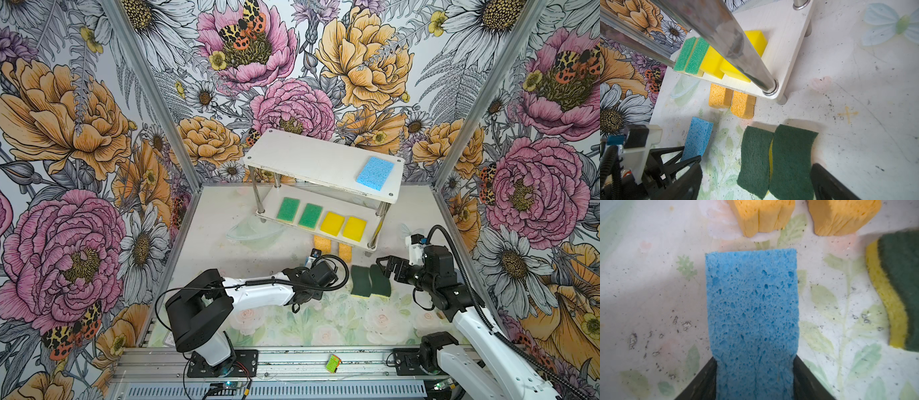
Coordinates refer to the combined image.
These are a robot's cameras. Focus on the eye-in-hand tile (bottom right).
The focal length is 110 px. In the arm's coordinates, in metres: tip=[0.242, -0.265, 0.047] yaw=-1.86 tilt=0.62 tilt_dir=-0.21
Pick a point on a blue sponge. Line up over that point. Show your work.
Blue sponge: at (751, 304)
Where the gripper would land: (754, 361)
Offset right in the image: about -0.001 m
Offset up in the image: about 0.045 m
Image right, in the arm's axes = (cos(yaw), sin(yaw)) = (cos(-1.86), sin(-1.86)) = (-0.285, -0.958)
Image up, in the arm's axes = (-sin(yaw), cos(yaw)) = (0.958, -0.285)
Move = offset right * image right + offset up * image up = -0.001 * (-0.285, -0.958) + 0.045 * (0.958, -0.285) = (0.043, -0.012) m
New position = tip + move = (0.242, -0.265) + (0.043, -0.012) = (0.285, -0.277) m
Length of the move = sqrt(0.043^2 + (-0.012)^2) = 0.045 m
Lined up already (within 0.02 m)? 0.045 >= 0.02, so no
